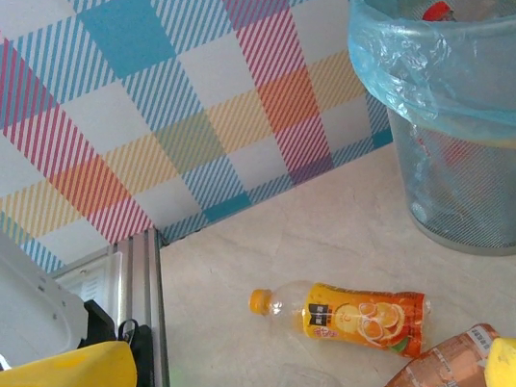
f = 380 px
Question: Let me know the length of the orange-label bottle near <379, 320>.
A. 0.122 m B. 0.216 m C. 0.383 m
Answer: A

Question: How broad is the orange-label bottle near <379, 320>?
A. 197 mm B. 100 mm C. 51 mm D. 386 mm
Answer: C

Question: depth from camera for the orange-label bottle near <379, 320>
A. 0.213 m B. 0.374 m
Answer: B

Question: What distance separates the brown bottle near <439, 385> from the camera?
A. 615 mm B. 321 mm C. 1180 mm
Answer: B

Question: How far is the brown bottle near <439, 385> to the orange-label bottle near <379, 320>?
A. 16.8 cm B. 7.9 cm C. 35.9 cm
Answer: B

